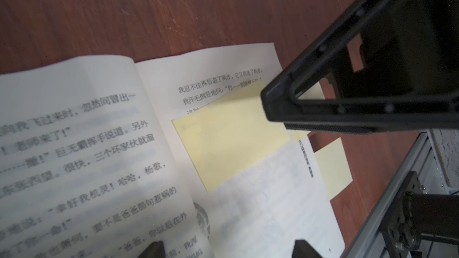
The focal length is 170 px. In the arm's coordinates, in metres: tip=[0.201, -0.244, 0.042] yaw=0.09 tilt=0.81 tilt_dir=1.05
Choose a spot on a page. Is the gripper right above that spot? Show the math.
Page: at (88, 194)
Where the gripper would land: (204, 227)
Offset right in the image: about -0.070 m
Offset up in the image: about 0.025 m
Image right, in the arm's axes = (cos(yaw), sin(yaw)) = (cos(0.09), sin(0.09)) = (0.996, 0.090)
Image up, in the arm's axes = (-sin(yaw), cos(yaw)) = (-0.090, 0.996)
Move = offset right * image right + offset up * image up = -0.070 * (0.996, 0.090) + 0.025 * (-0.090, 0.996) = (-0.072, 0.019) m
Goal = tip + move = (0.201, -0.244) + (-0.072, 0.019) = (0.129, -0.225) m
Distance to move = sqrt((-0.072)^2 + 0.019^2) = 0.074 m
Lined up (within 0.02 m)? 0.074 >= 0.02, so no
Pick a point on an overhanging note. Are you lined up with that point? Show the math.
Overhanging note: at (227, 135)
Where the gripper would land: (204, 227)
Offset right in the image: about 0.016 m
Offset up in the image: about 0.066 m
Image right, in the arm's axes = (cos(yaw), sin(yaw)) = (cos(0.09), sin(0.09)) = (0.996, 0.090)
Image up, in the arm's axes = (-sin(yaw), cos(yaw)) = (-0.090, 0.996)
Move = offset right * image right + offset up * image up = 0.016 * (0.996, 0.090) + 0.066 * (-0.090, 0.996) = (0.010, 0.067) m
Goal = tip + move = (0.201, -0.244) + (0.010, 0.067) = (0.211, -0.177) m
Distance to move = sqrt(0.010^2 + 0.067^2) = 0.068 m
Lined up (within 0.02 m)? 0.068 >= 0.02, so no
